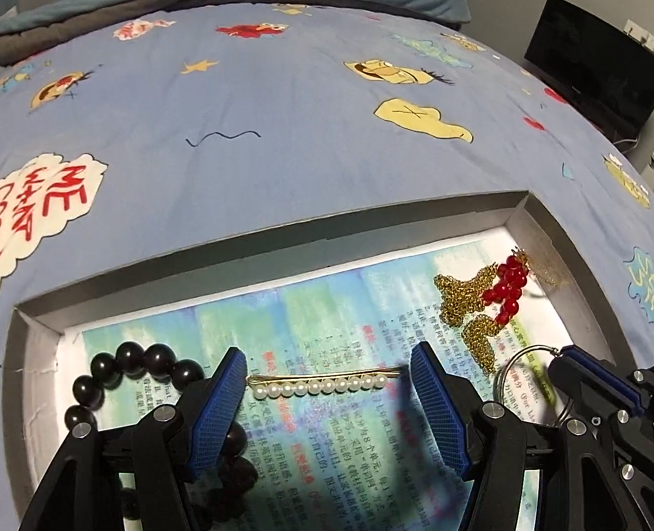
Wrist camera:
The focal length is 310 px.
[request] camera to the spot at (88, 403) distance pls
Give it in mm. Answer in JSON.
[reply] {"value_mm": 93}
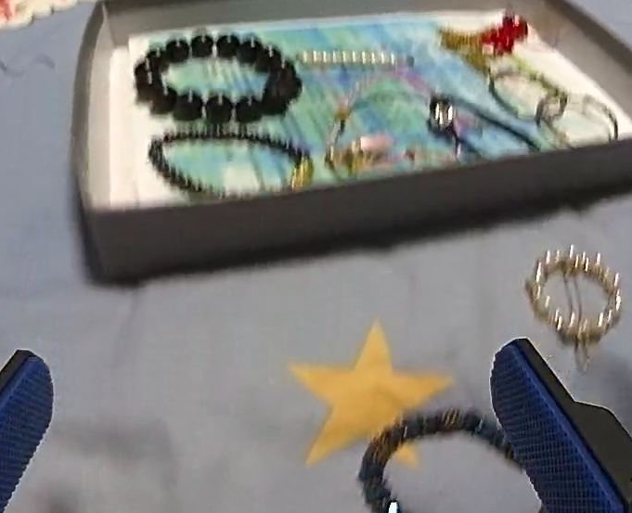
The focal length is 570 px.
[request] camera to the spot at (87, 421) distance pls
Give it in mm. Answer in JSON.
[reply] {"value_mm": 157}
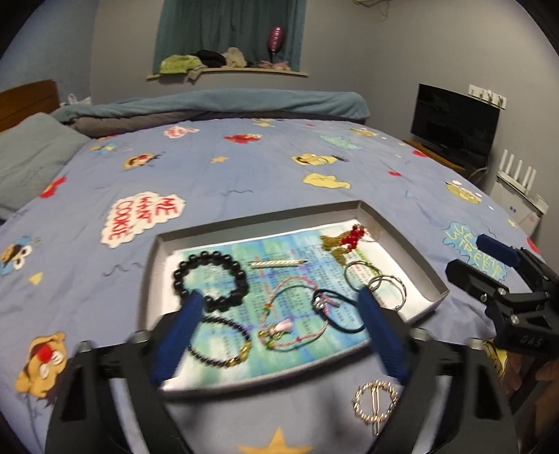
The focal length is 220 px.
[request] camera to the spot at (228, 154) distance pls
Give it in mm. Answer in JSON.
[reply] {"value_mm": 562}
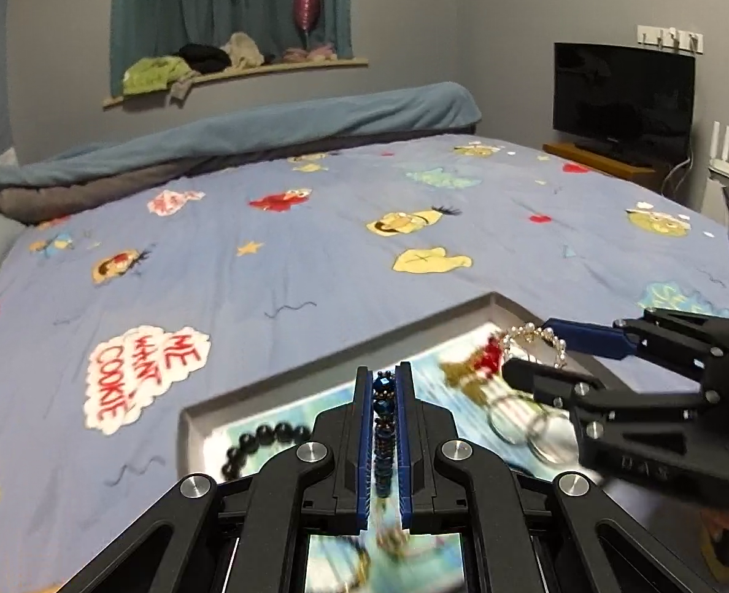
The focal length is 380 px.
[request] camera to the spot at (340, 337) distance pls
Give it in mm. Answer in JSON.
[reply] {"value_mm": 363}
